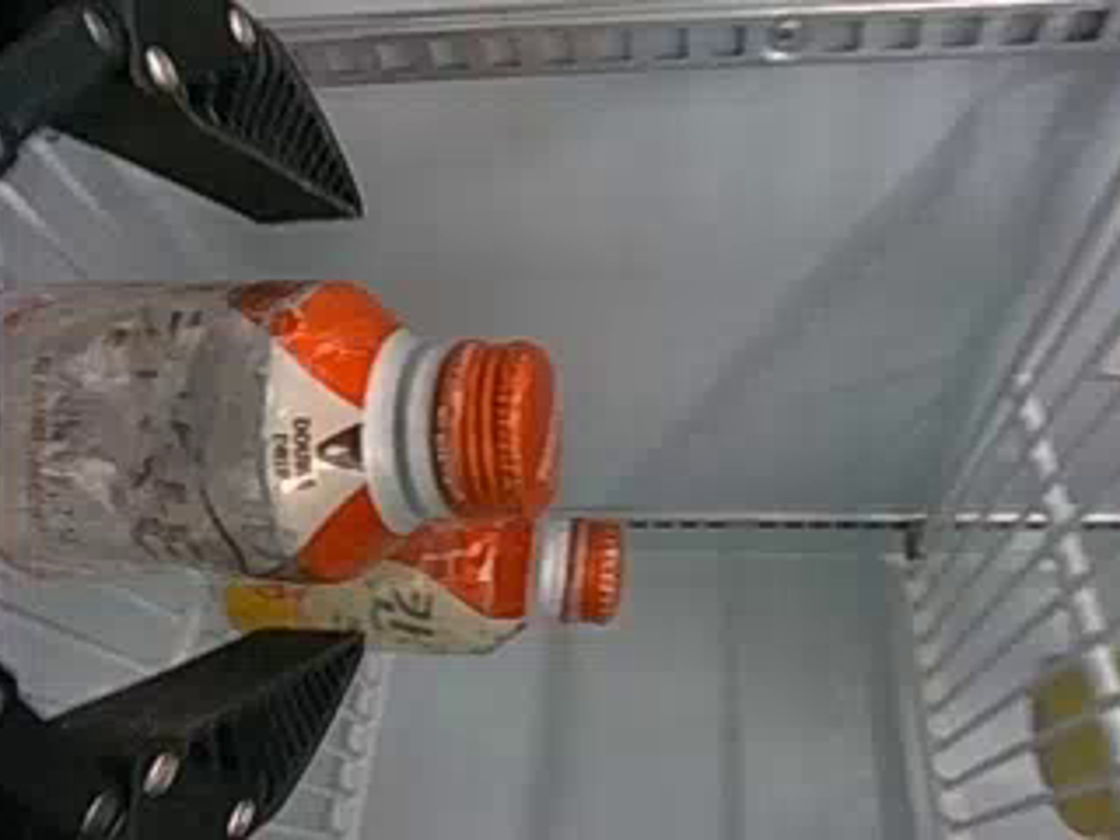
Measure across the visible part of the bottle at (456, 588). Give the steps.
Real size ~ 12.7 cm
Endpoints: (225, 588), (621, 588)
Apparent size = 621 - 225 = 396 px
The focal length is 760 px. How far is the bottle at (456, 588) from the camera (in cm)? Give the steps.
Distance = focal length * real size / apparent size = 760 * 12.7 / 396 = 24.4 cm
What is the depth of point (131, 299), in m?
0.147
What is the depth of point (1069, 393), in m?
0.234
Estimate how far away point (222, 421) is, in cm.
13.5
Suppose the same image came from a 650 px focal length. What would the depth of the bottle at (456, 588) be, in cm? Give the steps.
Distance = focal length * real size / apparent size = 650 * 12.7 / 396 = 20.8 cm
